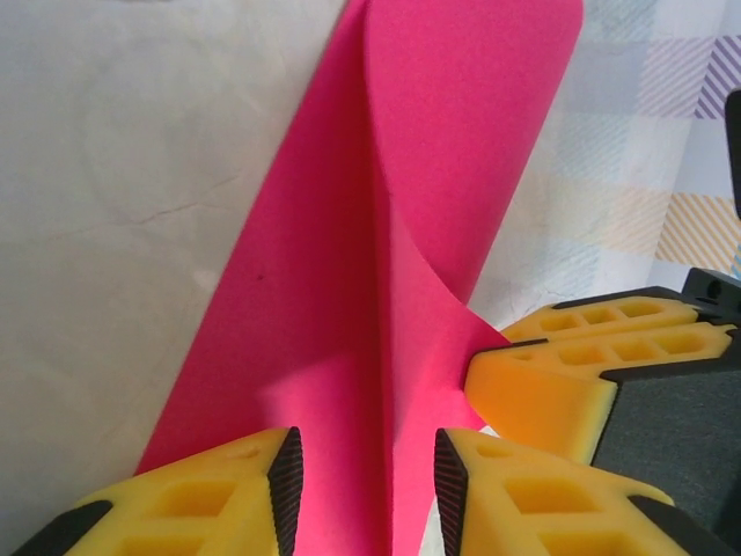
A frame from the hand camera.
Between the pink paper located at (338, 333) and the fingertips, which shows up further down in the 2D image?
The fingertips are further down in the 2D image.
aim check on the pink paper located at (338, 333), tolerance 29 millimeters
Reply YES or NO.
YES
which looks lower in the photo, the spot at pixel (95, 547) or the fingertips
The spot at pixel (95, 547) is lower in the photo.
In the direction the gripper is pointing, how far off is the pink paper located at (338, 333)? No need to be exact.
That'd be 2 centimeters.
